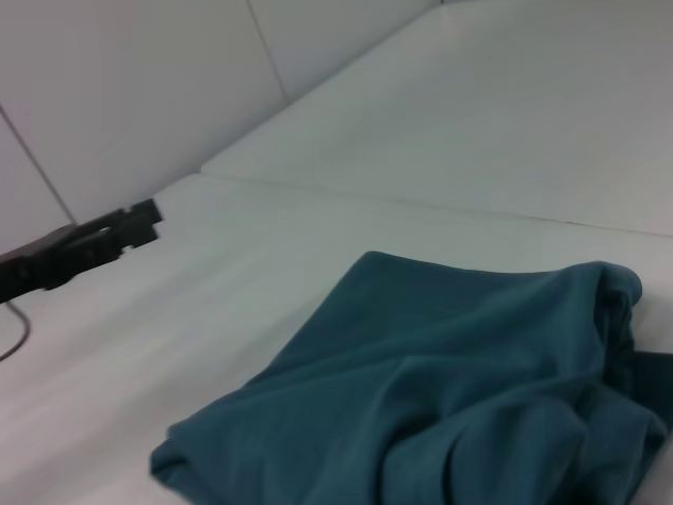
Between the surface at column 245, row 352 and the surface at column 354, row 208, which is at greater depth? Answer: The surface at column 354, row 208
how far away is the surface at column 234, row 319 from the camera in this shot
Roughly is fine. Answer: About 564 mm
From the surface at column 234, row 319, how far is the surface at column 211, row 309? Roughly is fine. Answer: About 41 mm
Distance, the surface at column 324, row 18 to the surface at column 574, row 351? Roughly is fine. Answer: About 866 mm
If you measured from the camera, would the surface at column 324, row 18 or the surface at column 211, row 309 be closer? Answer: The surface at column 211, row 309
Compute the norm of the vector from the surface at column 583, row 259 to the surface at column 245, row 352. Roughly is fine. Answer: About 263 mm
Tell me which of the surface at column 574, row 351 and the surface at column 583, row 259 sits nearer to the lens. Answer: The surface at column 574, row 351
